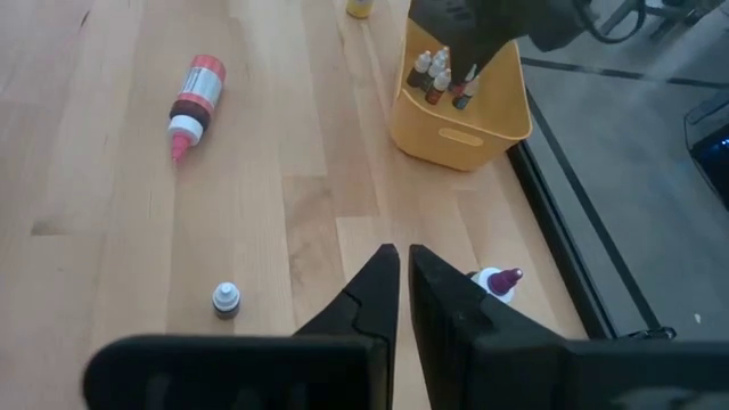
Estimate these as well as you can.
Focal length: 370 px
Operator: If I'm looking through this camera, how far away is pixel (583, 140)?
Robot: about 2.006m
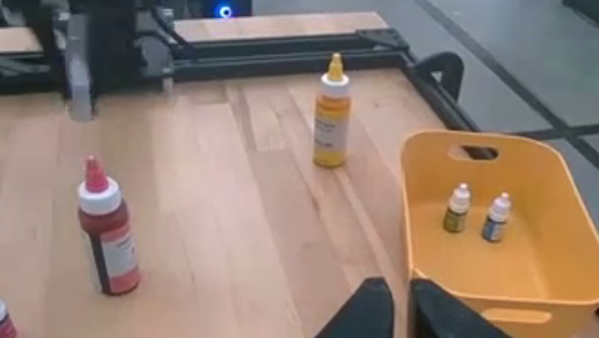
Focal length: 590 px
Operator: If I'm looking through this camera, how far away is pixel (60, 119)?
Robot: about 0.683m
